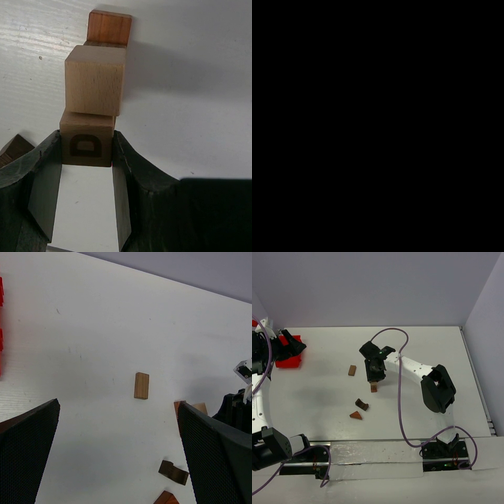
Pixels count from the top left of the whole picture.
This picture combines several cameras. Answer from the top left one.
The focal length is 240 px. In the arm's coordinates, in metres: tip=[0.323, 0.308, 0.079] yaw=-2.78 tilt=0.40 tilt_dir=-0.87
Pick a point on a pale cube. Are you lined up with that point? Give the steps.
Pale cube: at (95, 80)
Going straight down, the gripper lands at: (87, 135)
Error right in the picture ~ 0.006 m
Error up in the picture ~ 0.042 m
Picture right, in the arm's axes = (cos(yaw), sin(yaw)) = (cos(-2.78), sin(-2.78)) = (-0.935, -0.354)
Picture up, in the arm's axes = (-sin(yaw), cos(yaw)) = (0.354, -0.935)
Move = error right * picture right + error up * picture up = 0.006 * (-0.935, -0.354) + 0.042 * (0.354, -0.935) = (0.009, -0.041) m
New position = tip + move = (0.323, 0.308) + (0.009, -0.041) = (0.332, 0.267) m
Distance to move = sqrt(0.009**2 + (-0.041)**2) = 0.042 m
Lined up (within 0.02 m)? 0.042 >= 0.02, so no
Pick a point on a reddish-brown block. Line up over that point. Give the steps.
Reddish-brown block: at (108, 27)
Going straight down, the gripper lands at: (87, 135)
Error right in the picture ~ 0.007 m
Error up in the picture ~ 0.057 m
Picture right, in the arm's axes = (cos(yaw), sin(yaw)) = (cos(-2.78), sin(-2.78)) = (-0.935, -0.354)
Picture up, in the arm's axes = (-sin(yaw), cos(yaw)) = (0.354, -0.935)
Move = error right * picture right + error up * picture up = 0.007 * (-0.935, -0.354) + 0.057 * (0.354, -0.935) = (0.014, -0.056) m
New position = tip + move = (0.323, 0.308) + (0.014, -0.056) = (0.337, 0.252) m
Distance to move = sqrt(0.014**2 + (-0.056)**2) = 0.058 m
Lined up before the move (within 0.02 m)? 0.058 >= 0.02, so no
